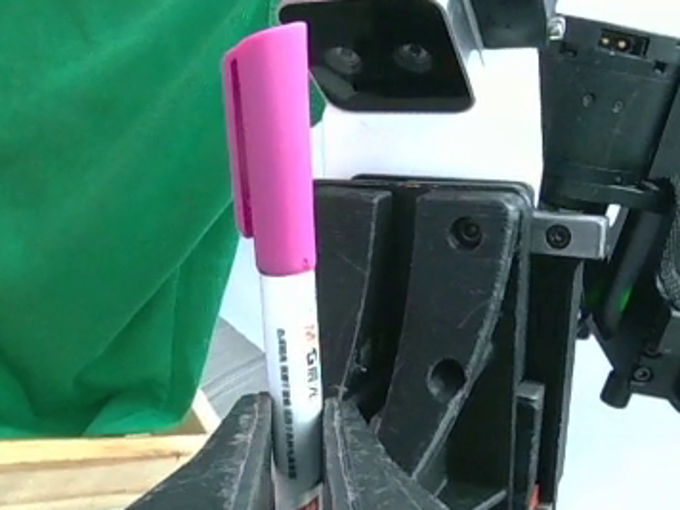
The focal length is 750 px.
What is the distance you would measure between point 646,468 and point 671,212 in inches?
18.51

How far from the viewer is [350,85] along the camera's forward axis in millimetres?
190

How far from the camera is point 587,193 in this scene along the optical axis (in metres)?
0.24

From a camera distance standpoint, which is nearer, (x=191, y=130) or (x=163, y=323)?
(x=191, y=130)

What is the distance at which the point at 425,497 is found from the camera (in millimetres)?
92

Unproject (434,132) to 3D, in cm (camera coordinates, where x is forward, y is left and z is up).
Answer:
(19.5, -2.4, 3.1)

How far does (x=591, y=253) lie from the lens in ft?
0.59

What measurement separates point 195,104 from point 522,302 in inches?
7.61

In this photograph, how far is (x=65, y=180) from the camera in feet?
1.18

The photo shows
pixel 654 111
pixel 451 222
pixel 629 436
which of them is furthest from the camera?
pixel 629 436

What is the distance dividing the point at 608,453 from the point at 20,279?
1.675 ft

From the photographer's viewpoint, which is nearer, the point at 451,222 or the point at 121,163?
the point at 451,222

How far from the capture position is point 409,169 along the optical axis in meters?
0.20

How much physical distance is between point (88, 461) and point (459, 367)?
290mm

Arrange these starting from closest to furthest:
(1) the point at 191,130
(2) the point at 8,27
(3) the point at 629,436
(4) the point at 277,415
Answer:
(4) the point at 277,415
(1) the point at 191,130
(2) the point at 8,27
(3) the point at 629,436

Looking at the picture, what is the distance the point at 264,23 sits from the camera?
30.6 centimetres

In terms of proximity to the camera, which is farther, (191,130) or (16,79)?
(16,79)

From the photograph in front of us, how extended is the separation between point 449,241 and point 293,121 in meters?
0.06

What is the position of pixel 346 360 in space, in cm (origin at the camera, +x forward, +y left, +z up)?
(17.6, -0.1, -2.5)

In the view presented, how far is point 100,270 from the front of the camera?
369 mm

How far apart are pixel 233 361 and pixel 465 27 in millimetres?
527

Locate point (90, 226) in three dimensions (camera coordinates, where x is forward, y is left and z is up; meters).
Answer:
(0.361, 0.121, 0.014)

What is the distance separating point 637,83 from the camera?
23.2 centimetres
